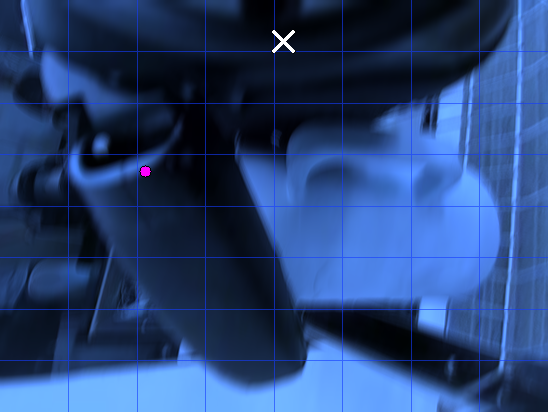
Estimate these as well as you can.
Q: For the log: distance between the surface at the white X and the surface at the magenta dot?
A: approximately 36 millimetres
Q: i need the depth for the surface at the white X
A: approximately 47 millimetres
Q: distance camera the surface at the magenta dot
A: approximately 51 millimetres
